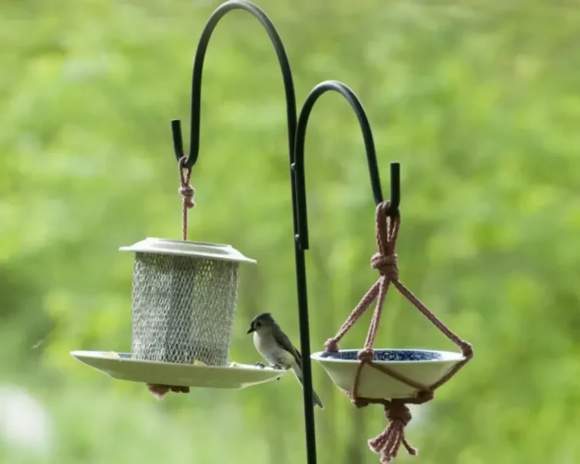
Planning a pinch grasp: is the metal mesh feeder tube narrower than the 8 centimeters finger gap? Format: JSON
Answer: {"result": false}
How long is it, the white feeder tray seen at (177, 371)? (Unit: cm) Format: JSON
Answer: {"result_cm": 26}
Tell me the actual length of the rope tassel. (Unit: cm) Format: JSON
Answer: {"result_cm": 8}
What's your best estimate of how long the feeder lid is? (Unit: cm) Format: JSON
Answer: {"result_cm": 18}
